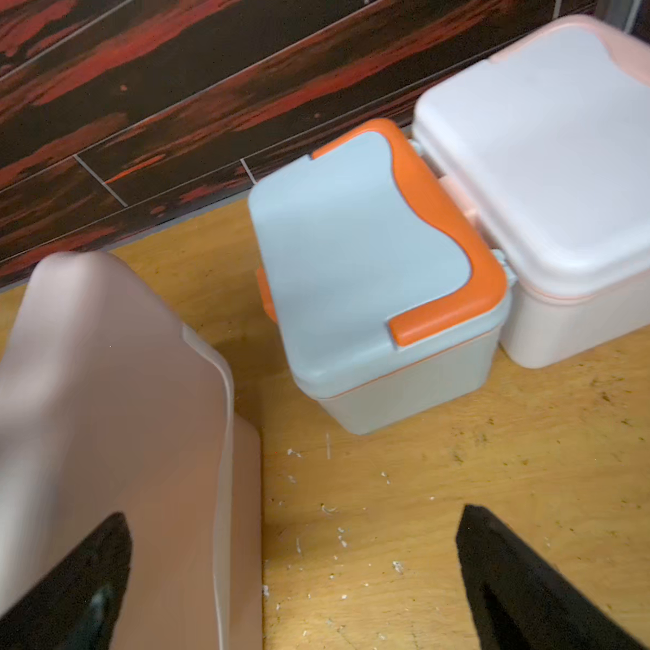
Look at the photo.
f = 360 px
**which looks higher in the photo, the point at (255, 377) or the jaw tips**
the point at (255, 377)

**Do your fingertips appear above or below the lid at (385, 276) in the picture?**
below

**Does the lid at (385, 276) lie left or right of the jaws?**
right

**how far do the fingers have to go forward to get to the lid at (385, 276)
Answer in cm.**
16.9

